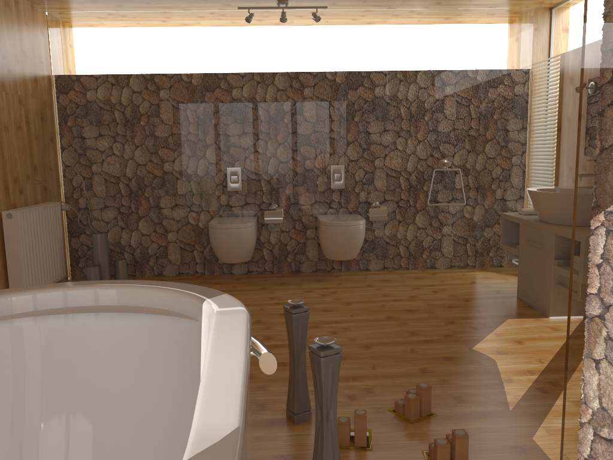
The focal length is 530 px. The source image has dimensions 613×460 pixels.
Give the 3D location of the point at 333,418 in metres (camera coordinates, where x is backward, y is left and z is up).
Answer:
(-1.64, -0.08, -0.58)

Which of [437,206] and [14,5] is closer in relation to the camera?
[14,5]

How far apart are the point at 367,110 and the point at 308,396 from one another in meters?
2.96

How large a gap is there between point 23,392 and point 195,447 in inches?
32.1

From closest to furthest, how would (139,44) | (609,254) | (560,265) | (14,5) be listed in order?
(609,254) → (560,265) → (14,5) → (139,44)

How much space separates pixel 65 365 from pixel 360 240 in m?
2.99

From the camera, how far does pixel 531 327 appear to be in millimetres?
3132

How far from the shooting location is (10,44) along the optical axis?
3694 mm

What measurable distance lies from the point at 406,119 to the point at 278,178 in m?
1.19

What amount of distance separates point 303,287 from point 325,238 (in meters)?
0.43

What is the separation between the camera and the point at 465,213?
15.2 ft

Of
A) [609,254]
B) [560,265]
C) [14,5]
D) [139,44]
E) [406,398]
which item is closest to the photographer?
[609,254]

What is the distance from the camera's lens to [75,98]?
437 cm

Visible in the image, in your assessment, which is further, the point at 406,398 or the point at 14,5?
the point at 14,5

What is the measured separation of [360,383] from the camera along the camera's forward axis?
241 centimetres

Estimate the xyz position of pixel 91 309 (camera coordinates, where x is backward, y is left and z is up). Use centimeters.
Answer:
(-141, 57, -21)

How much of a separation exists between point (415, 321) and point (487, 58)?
8.12 feet

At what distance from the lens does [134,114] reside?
4.40m

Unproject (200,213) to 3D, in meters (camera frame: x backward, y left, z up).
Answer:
(-4.54, 0.91, 0.14)

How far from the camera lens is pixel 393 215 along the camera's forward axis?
15.1 feet

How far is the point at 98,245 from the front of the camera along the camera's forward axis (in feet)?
13.6

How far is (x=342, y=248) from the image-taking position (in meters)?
4.19

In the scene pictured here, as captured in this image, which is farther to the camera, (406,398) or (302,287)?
(302,287)
